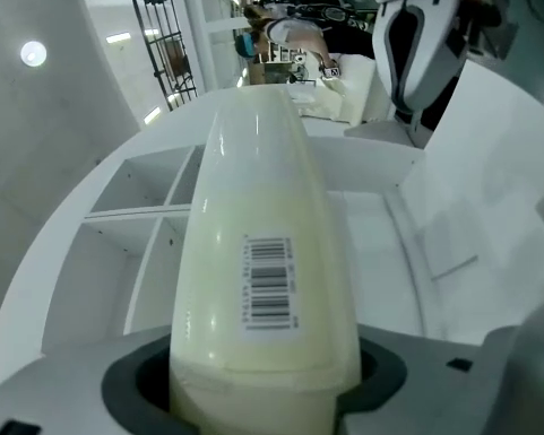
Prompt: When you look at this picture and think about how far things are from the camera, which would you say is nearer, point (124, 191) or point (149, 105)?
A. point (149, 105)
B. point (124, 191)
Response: B. point (124, 191)

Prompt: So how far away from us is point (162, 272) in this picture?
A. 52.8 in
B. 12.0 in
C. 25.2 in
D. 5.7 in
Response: B. 12.0 in

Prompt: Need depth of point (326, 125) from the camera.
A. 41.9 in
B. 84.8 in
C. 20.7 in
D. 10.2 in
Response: A. 41.9 in

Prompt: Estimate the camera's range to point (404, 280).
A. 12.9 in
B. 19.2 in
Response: B. 19.2 in

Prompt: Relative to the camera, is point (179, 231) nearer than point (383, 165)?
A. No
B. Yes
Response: B. Yes

